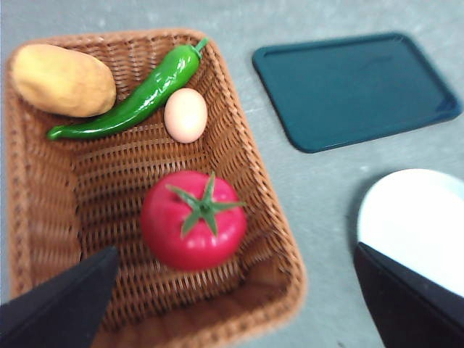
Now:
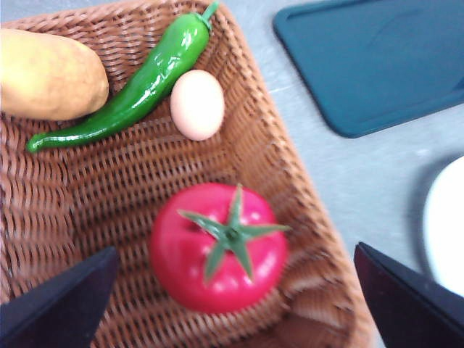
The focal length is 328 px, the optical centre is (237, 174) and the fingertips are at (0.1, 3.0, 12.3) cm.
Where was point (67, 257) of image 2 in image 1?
[70, 226]
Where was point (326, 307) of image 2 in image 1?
[272, 272]
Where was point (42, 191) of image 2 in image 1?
[55, 171]
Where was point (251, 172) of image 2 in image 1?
[225, 170]
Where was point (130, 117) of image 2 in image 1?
[131, 120]
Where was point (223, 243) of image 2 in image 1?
[197, 213]
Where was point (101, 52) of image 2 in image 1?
[112, 68]
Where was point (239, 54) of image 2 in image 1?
[222, 78]
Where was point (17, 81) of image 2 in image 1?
[51, 83]
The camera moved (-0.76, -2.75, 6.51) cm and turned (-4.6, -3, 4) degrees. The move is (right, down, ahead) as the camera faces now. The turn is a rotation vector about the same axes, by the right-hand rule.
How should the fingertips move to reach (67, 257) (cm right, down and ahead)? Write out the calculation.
In image 1: (70, 226)
Lens distortion: small
Corrected for the turn = (70, 226) rotated by (4.6, 3, -4) degrees = (96, 209)
Parallax in y = 209 - 257 = -48 px
Pixels from centre = 209 - 174 = 35 px
Depth = (focal length · move down - pixels from centre · move ahead) / parallax = (328 · (-2.75) - 35 · 6.51) / (-48) = (-902 - 227.85) / (-48) = -1129.85 / (-48) = 23.5 cm
Right of the camera = (x - centre x) · depth / focal length = (67 - 237) · 23.5 / 328 = -12.2 cm
Down from the camera = (y - centre y) · depth / focal length = (257 - 174) · 23.5 / 328 = 5.9 cm
Offset = (right, down, depth) - fingertips = (-12.2, 5.9, 23.5) - (0.1, 3.0, 12.3) = (-12.3, 2.9, 11.2) cm
Between the fingers? no
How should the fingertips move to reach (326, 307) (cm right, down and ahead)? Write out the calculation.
In image 1: (272, 272)
Lens distortion: small
Corrected for the turn = (272, 272) rotated by (4.6, 3, -4) degrees = (294, 241)
Parallax in y = 241 - 307 = -66 px
Pixels from centre = 241 - 174 = 67 px
Depth = (focal length · move down - pixels from centre · move ahead) / parallax = (328 · (-2.75) - 67 · 6.51) / (-66) = (-902 - 436.17) / (-66) = -1338.17 / (-66) = 20.3 cm
Right of the camera = (x - centre x) · depth / focal length = (326 - 237) · 20.3 / 328 = 5.5 cm
Down from the camera = (y - centre y) · depth / focal length = (307 - 174) · 20.3 / 328 = 8.2 cm
Offset = (right, down, depth) - fingertips = (5.5, 8.2, 20.3) - (0.1, 3.0, 12.3) = (5.4, 5.2, 8.0) cm
Between the fingers? no
